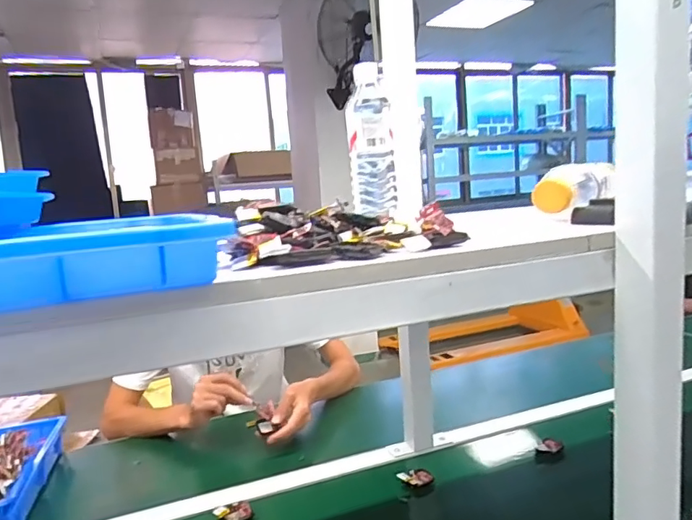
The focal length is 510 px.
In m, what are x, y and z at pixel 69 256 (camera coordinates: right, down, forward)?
(-0.171, -0.002, 0.307)

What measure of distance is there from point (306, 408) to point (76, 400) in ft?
6.53

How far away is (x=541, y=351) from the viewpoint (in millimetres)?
1187

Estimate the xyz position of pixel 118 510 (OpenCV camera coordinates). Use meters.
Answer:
(-0.414, 0.454, 0.910)

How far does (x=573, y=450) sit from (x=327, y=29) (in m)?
2.04

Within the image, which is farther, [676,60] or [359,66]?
[359,66]

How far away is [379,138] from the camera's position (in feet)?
2.29

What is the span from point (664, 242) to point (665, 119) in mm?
105

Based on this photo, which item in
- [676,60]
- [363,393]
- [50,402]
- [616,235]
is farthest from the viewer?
[50,402]

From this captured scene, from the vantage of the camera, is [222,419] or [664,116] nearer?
[664,116]

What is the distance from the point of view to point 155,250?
0.33 m

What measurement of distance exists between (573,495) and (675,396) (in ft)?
1.48

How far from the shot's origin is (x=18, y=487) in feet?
2.34

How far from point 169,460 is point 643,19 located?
3.297ft

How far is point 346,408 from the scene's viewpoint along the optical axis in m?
1.13

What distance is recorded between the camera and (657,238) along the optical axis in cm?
46.4

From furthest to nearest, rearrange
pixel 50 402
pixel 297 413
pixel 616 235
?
pixel 50 402, pixel 297 413, pixel 616 235

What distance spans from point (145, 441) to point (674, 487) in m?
0.89

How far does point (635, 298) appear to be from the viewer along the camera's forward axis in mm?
486

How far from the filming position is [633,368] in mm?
498

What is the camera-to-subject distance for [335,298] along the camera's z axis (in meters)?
0.43

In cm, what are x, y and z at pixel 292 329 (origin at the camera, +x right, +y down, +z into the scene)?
(-4.4, 5.7, 41.5)

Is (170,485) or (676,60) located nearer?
(676,60)
